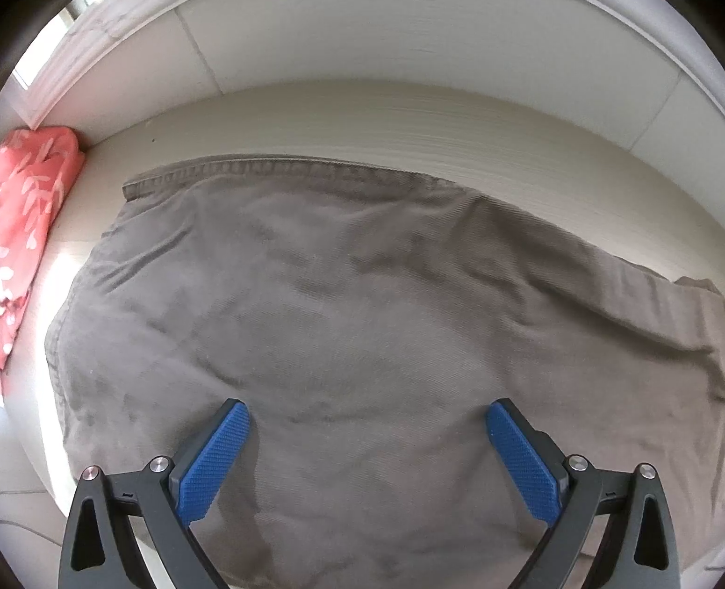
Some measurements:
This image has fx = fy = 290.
<question>I'm trying to figure out if the spot at [194, 342] or the spot at [527, 406] is closer to the camera. Which?</question>
<answer>the spot at [527, 406]</answer>
<question>Give me the range from the camera to the spot at [239, 302].</question>
<answer>13.8 centimetres</answer>
<question>In the actual world, the spot at [116, 332] is how far from the spot at [527, 406]?</question>
<answer>23.5 centimetres</answer>
